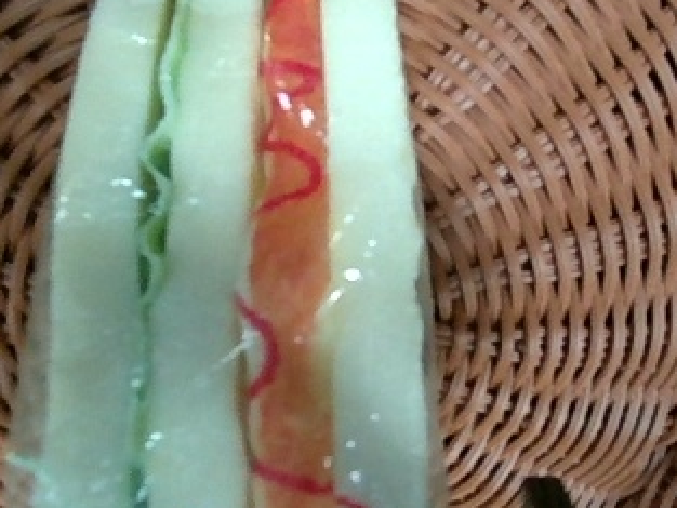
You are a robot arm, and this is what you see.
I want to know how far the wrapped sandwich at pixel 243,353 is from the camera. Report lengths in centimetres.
about 10.7cm
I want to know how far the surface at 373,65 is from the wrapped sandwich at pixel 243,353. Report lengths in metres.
about 0.046m
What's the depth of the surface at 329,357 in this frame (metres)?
about 0.107m
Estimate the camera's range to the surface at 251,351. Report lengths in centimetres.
about 10.7cm
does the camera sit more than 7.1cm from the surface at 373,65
yep
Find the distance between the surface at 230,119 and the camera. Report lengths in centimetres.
about 11.9cm
